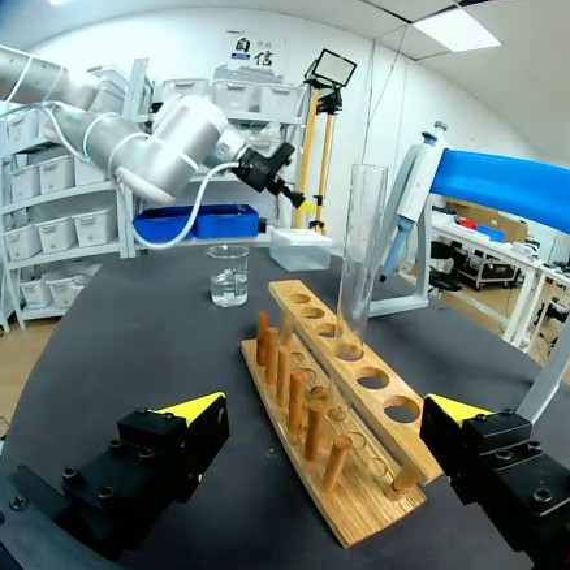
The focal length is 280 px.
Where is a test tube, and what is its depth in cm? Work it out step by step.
Location: (363, 251)
Edges: (342, 260), (381, 264)
Span in pixels = sqrt((381 - 342)**2 + (264 - 260)**2) = 39 px
Physical span ~ 2.4 cm
Distance = focal length * physical span / span in pixels = 280 * 2.4 / 39 = 17.2 cm
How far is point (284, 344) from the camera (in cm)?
30.3
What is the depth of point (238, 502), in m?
0.148
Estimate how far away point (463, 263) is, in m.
2.882
